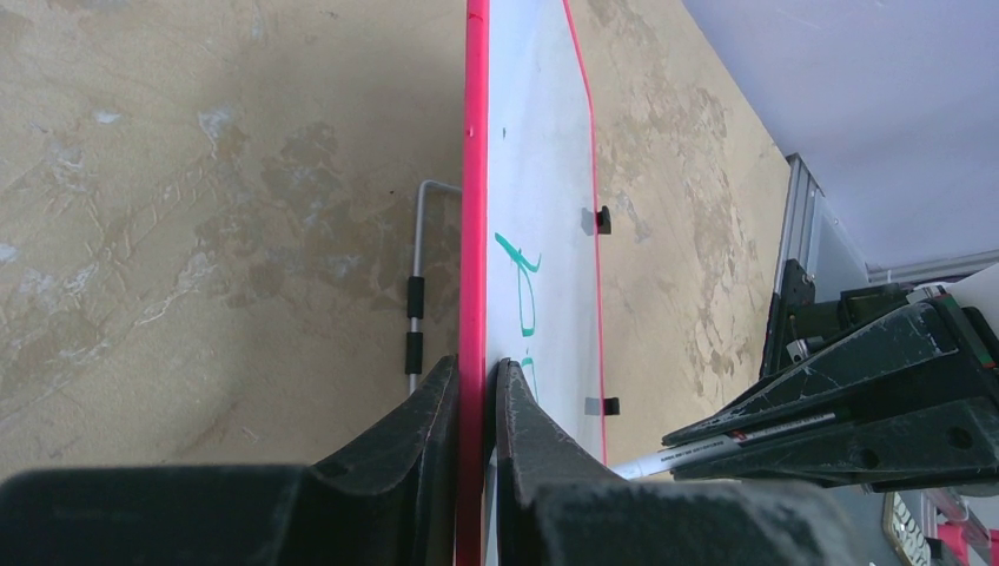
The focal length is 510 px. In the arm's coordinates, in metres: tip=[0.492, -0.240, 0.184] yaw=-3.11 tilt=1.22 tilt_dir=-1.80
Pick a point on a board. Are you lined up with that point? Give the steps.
Board: at (529, 317)
Spot straight below the gripper: (318, 401)
Gap right in the picture ~ 0.031 m
Gap up in the picture ~ 0.023 m
Picture right, in the arm's axes = (cos(yaw), sin(yaw)) = (cos(-3.11), sin(-3.11)) = (-1.000, -0.032)
Picture up, in the arm's axes = (-sin(yaw), cos(yaw)) = (0.032, -1.000)
Move = gap right * picture right + gap up * picture up = 0.031 * (-1.000, -0.032) + 0.023 * (0.032, -1.000) = (-0.030, -0.024) m
Target = tip + move = (0.492, -0.240) + (-0.030, -0.024) = (0.462, -0.264) m
Length of the move = sqrt((-0.030)**2 + (-0.024)**2) = 0.038 m
Lined up (within 0.02 m)? 0.038 >= 0.02, so no
